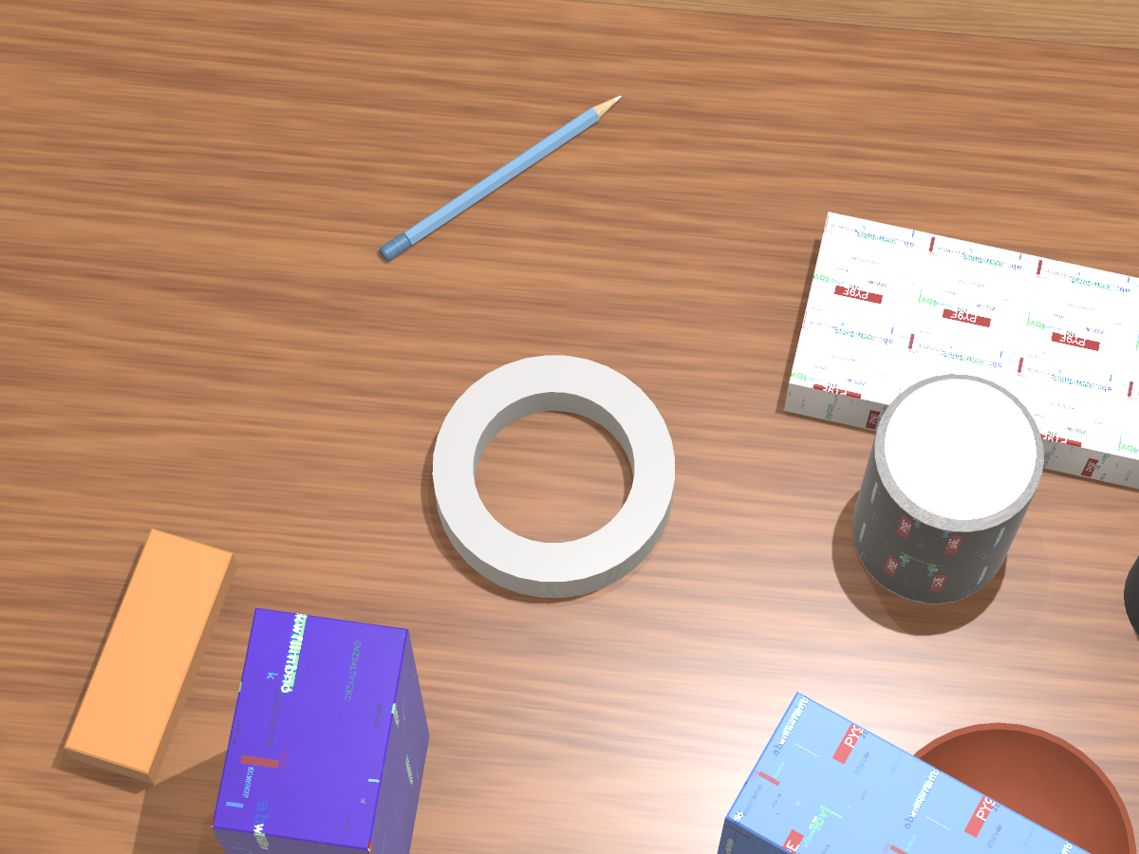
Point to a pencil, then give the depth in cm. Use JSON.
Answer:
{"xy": [494, 180], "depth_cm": 132.6}

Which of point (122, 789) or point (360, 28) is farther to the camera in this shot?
point (360, 28)

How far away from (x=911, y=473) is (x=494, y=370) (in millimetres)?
220

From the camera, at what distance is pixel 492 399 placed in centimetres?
126.5

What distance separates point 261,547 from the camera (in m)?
1.263

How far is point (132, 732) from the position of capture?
3.965 ft

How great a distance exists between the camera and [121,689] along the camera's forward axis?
3.989ft

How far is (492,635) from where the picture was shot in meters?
1.247

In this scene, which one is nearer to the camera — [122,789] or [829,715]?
[829,715]

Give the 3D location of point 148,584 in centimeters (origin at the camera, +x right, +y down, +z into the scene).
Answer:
(-19.5, 7.3, 123.4)

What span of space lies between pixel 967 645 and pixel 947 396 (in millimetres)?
138

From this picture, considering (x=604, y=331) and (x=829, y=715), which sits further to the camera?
(x=604, y=331)

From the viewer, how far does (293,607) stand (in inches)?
49.29

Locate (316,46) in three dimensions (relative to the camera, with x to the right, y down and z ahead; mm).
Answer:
(-129, -194, 1363)

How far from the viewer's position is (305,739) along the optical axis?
1.058 m

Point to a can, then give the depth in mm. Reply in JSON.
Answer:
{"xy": [946, 488], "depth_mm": 1156}

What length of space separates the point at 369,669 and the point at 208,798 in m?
0.187

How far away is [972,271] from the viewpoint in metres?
1.275

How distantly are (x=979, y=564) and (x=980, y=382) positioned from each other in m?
0.086
